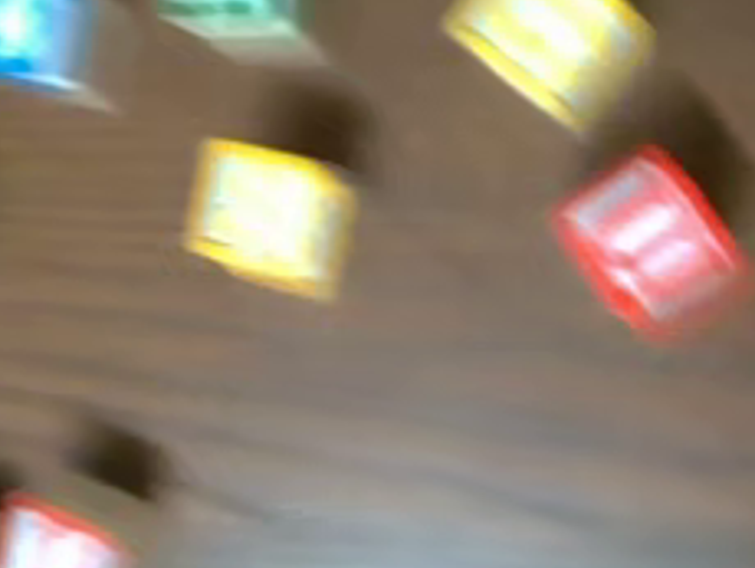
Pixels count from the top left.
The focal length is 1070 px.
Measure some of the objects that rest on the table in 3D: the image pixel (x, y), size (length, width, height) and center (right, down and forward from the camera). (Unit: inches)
- red block: [641, 234]; [1.7, 1.2, 1.2]; [2.7, -0.3, 10.3] in
- yellow block: [283, 221]; [1.9, 1.4, 1.2]; [-1.3, -0.7, 11.3] in

